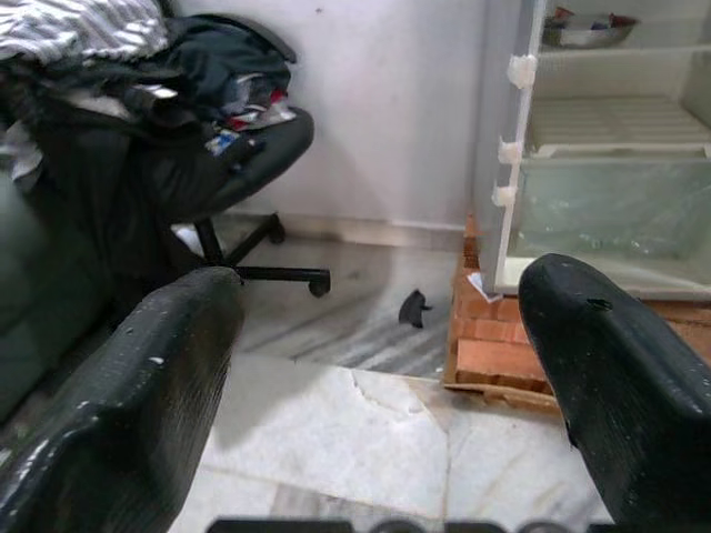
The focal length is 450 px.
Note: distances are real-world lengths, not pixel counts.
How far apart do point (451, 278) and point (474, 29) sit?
2.063 feet

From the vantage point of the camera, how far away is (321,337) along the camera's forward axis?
115.3 cm

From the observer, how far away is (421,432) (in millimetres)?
927

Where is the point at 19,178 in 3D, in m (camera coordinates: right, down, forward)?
(-0.634, -0.165, 0.836)

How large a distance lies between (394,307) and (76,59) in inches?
34.05

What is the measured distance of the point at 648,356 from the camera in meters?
0.063

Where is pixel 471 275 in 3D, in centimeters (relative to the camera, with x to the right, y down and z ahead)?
(24.1, 1.9, 98.6)

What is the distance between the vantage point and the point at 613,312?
71 millimetres

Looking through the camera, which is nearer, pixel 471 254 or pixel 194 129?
pixel 194 129

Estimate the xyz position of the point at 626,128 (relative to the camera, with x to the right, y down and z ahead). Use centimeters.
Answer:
(51.3, -26.9, 87.3)

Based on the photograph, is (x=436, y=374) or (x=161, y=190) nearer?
(x=161, y=190)

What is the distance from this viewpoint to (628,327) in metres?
0.068

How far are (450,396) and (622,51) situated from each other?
0.716 m

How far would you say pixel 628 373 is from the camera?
6.6 cm

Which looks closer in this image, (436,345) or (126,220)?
(126,220)

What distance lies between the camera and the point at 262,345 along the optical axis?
114.1 centimetres

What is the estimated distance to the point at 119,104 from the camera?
75.5 cm

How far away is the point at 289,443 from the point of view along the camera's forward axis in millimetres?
928

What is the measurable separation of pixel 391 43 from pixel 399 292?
0.634m

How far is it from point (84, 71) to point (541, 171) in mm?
808

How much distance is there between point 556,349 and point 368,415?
93.1cm
